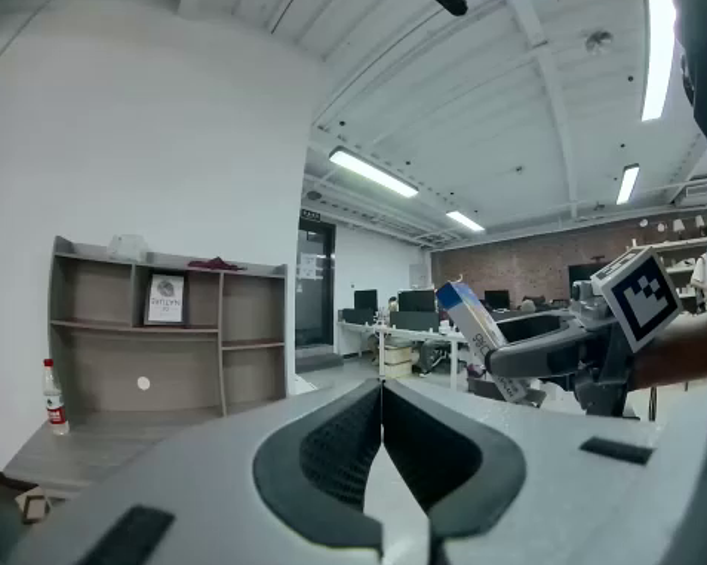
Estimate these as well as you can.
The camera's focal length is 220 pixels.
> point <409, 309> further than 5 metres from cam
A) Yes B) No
B
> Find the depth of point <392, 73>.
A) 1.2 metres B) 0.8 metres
A
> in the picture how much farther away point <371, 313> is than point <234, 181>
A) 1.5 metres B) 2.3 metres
B
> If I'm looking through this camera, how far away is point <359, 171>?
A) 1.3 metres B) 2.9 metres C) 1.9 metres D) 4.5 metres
C
